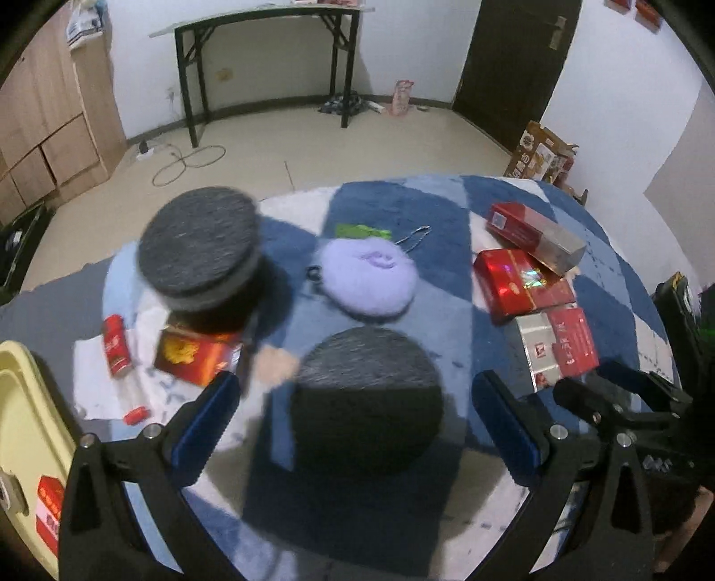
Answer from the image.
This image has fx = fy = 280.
What is the position of the purple plush keychain expressed in the camera frame? Axes: x right, y up, z backward. Answer in mm.
7, 9, -164
